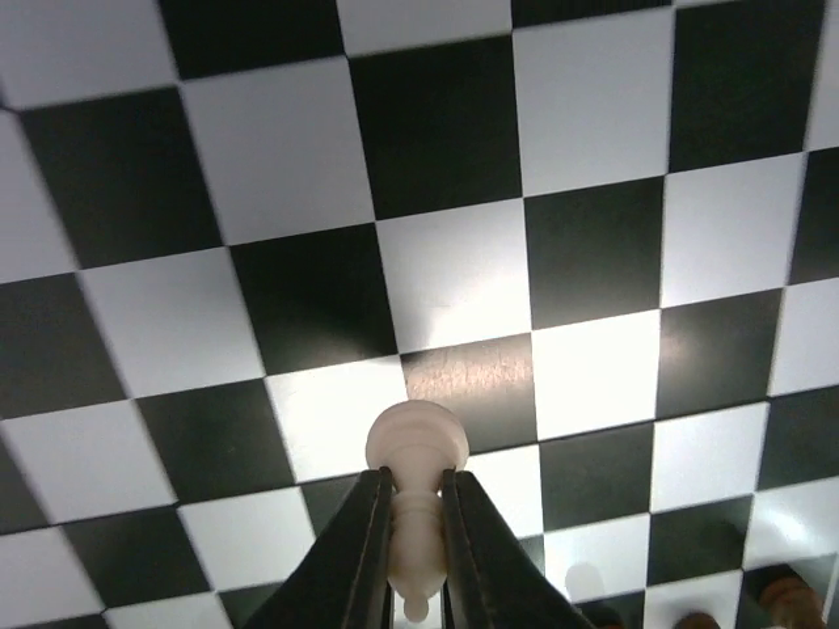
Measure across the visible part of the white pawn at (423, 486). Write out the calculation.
Physical span ≈ 3.5 cm
Opposite edges: (408, 401), (441, 586)
Span in pixels = √((441 - 408)² + (586 - 401)²) = 188 px
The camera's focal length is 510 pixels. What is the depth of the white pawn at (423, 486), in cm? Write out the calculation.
Distance from the camera = focal length × physical span / span in pixels = 510 × 3.5 / 188 = 9.5 cm
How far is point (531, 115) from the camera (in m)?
0.102
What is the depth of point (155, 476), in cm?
12.7
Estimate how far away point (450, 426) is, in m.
0.102
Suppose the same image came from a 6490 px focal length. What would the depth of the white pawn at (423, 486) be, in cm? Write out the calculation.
Distance from the camera = focal length × physical span / span in pixels = 6490 × 3.5 / 188 = 120.8 cm
